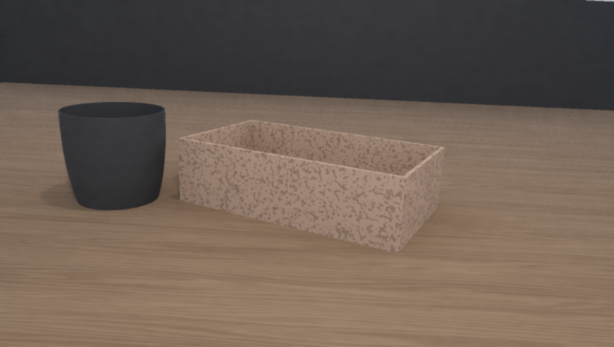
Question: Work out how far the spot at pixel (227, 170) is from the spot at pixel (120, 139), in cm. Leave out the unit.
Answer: 9

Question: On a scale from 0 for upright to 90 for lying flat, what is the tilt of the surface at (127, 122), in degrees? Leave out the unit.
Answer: 0

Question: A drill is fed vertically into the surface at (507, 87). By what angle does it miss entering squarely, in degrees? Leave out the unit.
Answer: 90

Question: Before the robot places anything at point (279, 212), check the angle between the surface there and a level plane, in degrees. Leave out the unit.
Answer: 90

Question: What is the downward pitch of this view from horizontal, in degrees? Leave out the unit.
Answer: 16

